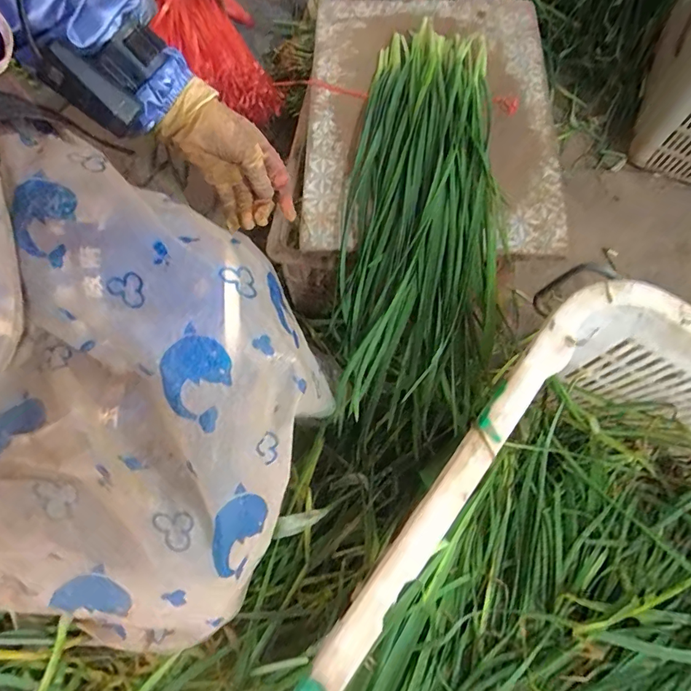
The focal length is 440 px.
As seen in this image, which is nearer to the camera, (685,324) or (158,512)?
(158,512)

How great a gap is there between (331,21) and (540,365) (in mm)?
568

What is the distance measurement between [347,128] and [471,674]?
641 millimetres

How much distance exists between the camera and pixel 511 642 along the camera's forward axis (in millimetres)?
461

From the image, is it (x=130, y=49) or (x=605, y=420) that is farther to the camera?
(x=605, y=420)

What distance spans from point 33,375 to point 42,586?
13.7cm

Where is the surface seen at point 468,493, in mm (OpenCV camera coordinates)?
(95, 115, 339)

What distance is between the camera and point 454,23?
0.629 m

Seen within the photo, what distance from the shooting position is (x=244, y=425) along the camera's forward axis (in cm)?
29.2

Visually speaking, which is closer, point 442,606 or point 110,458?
point 110,458

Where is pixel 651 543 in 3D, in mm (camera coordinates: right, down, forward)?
(332, 215, 470)

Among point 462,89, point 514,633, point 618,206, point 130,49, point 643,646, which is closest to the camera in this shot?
point 130,49

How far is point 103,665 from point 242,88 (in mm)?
759

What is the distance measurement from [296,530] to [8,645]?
0.875ft

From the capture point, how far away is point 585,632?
41.9 centimetres

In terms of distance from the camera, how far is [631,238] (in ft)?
2.517

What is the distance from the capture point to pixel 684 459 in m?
0.510

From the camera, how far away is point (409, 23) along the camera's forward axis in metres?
0.613

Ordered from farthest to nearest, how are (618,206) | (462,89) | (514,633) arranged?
1. (618,206)
2. (462,89)
3. (514,633)

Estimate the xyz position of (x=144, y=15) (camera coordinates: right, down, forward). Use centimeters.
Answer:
(-16.6, -27.2, 36.5)

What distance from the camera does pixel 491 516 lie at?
502 millimetres

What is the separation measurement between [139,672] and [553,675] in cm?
40.2

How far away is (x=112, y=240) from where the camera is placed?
293 millimetres
